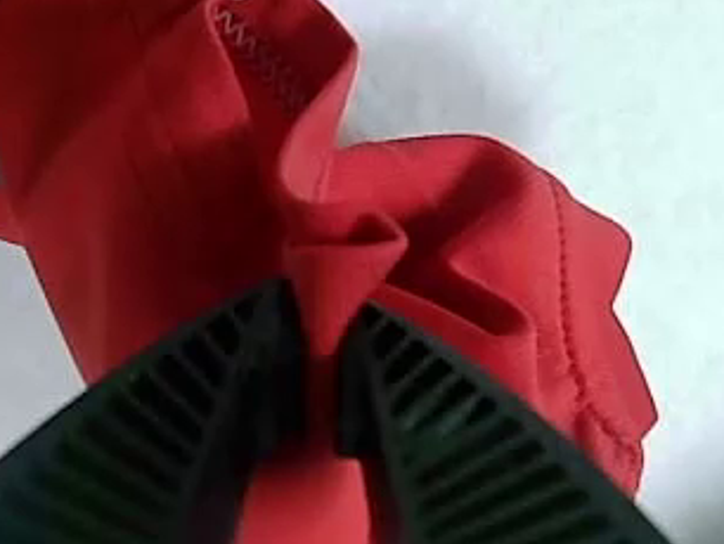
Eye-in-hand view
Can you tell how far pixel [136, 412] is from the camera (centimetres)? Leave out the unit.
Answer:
10.8
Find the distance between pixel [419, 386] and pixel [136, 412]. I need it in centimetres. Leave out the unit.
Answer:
3.0
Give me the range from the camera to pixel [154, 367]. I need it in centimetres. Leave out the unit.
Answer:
11.7
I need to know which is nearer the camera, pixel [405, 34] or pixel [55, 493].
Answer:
pixel [55, 493]
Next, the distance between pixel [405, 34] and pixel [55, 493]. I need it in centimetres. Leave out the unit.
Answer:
16.3
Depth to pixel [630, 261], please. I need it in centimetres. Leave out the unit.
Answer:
25.7
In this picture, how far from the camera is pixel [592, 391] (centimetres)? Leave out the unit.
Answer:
22.9
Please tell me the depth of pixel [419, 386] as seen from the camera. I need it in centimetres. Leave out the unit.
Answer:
11.6
